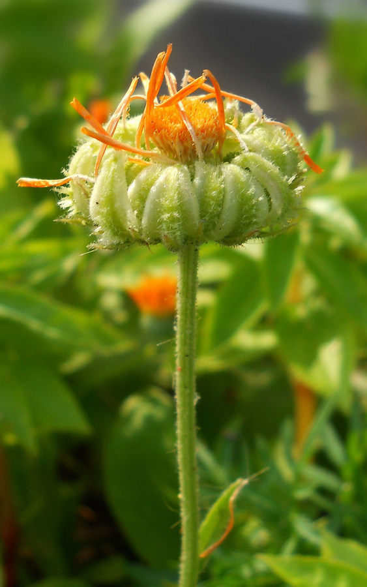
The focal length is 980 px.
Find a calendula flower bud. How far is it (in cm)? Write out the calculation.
Pixel: (183, 168)
Opposite edges: (19, 181), (316, 165)
Size in pixels = √((316 - 19)² + (181 - 165)²) = 297 px
Physical size ≈ 3.2 cm
Distance = focal length · physical size / size in pixels = 980 · 3.2 / 297 = 10.6 cm
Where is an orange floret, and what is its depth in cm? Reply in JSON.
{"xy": [179, 132], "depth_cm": 10.7}
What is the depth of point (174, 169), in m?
0.104
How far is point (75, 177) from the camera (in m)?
0.108
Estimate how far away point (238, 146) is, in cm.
10.9
